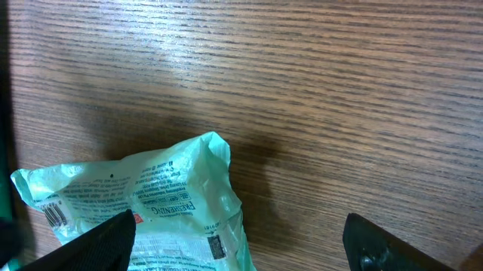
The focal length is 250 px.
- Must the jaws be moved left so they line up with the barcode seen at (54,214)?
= yes
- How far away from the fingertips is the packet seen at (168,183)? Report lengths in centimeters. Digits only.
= 3
